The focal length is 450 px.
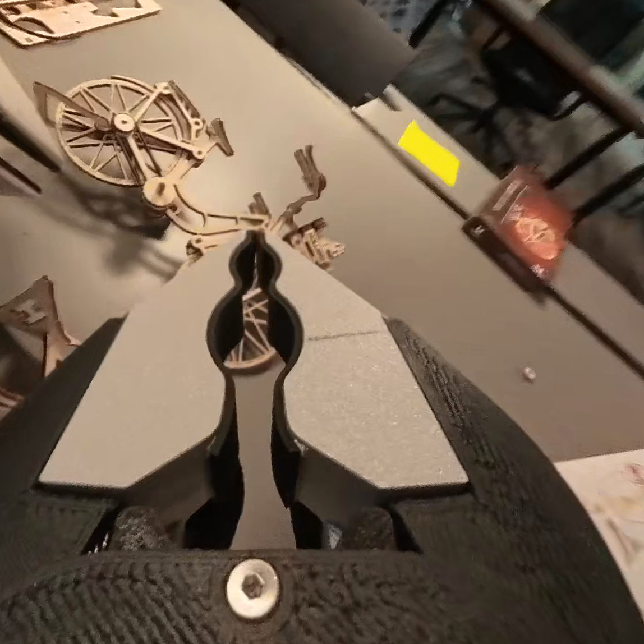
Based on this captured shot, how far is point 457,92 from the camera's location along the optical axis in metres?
3.40

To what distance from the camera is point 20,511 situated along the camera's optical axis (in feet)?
0.19

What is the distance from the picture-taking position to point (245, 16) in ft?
1.77

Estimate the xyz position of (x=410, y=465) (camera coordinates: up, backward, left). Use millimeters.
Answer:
(-21, -72, -12)

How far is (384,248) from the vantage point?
0.37 m

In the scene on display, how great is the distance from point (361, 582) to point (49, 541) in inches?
1.54

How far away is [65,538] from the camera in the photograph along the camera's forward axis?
58 millimetres

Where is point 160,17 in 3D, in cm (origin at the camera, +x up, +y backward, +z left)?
(27.6, -36.5, 14.6)

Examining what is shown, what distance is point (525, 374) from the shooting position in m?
0.38

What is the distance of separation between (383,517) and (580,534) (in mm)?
25

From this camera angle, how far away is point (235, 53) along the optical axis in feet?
1.33

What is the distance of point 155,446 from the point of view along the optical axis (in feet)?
0.23

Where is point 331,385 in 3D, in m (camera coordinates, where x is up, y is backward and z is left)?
(-0.011, -0.083, -0.001)

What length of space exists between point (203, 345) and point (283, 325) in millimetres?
22

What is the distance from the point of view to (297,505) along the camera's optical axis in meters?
0.21
